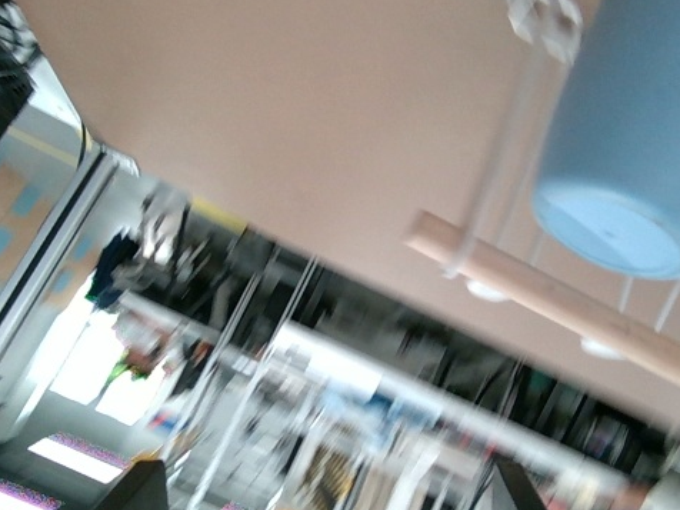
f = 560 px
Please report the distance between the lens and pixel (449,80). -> ~380 mm
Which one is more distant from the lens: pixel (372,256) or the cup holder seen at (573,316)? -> Pixel (372,256)
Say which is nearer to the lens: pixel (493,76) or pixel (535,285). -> Pixel (535,285)
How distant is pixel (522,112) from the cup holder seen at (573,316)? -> ~223 mm
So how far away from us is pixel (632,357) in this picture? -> ~195 mm
